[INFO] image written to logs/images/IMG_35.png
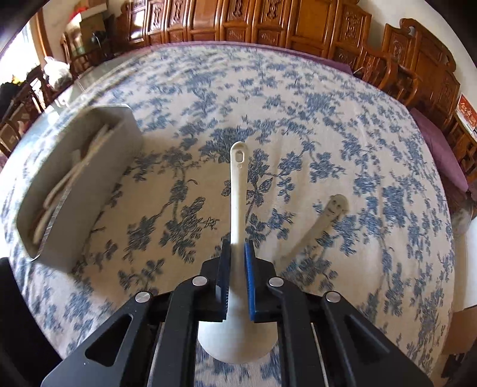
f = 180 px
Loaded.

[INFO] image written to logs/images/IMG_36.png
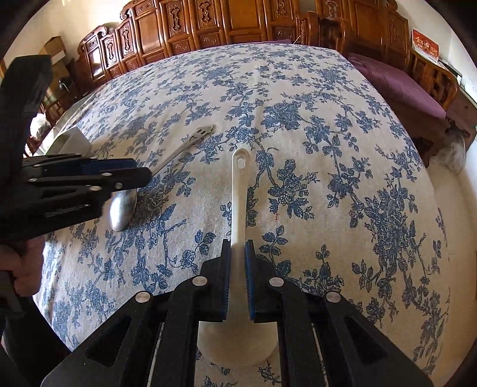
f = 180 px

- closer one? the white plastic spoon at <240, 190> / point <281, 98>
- the white plastic spoon at <240, 190>
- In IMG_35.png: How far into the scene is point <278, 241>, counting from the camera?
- 15.4 cm
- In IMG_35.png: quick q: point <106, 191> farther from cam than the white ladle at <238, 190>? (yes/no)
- yes
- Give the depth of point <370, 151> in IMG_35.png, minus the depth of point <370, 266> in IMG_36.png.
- 10.8 cm
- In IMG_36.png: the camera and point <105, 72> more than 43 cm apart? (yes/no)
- yes
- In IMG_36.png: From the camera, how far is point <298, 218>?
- 13.8 cm
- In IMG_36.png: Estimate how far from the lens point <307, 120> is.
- 19.4 cm
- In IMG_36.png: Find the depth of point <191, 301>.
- 6.5 cm
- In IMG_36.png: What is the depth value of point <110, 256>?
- 14.3 cm
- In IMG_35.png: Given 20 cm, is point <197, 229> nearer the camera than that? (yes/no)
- yes
